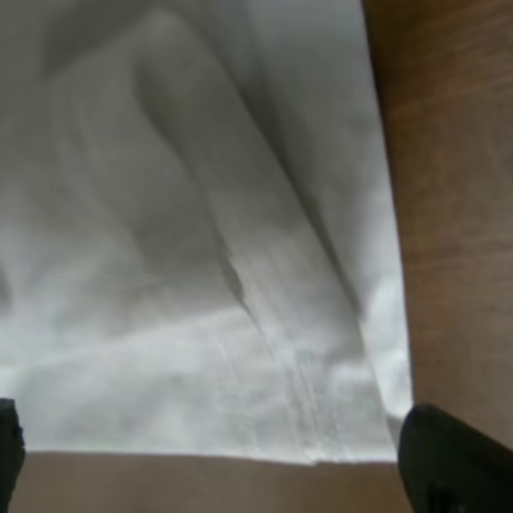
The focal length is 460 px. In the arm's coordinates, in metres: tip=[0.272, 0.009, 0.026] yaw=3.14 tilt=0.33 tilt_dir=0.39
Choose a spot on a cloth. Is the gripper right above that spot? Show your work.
Cloth: pixel (46, 244)
Going straight down, the gripper lands at: (251, 318)
Gap right in the image ≈ -0.057 m
Gap up in the image ≈ 0.016 m
Image right, in the arm's axes = (cos(yaw), sin(yaw)) = (cos(3.14), sin(3.14)) = (-1.000, 0.002)
Image up, in the arm's axes = (-sin(yaw), cos(yaw)) = (-0.002, -1.000)
Move = gap right × image right + gap up × image up = -0.057 × (-1.000, 0.002) + 0.016 × (-0.002, -1.000) = (0.057, -0.016) m
Target = tip + move = (0.272, 0.009) + (0.057, -0.016) = (0.329, -0.007) m
Distance to move = √(0.057² + (-0.016)²) = 0.059 m
Lined up (within 0.02 m)? 0.059 ≥ 0.02, so no
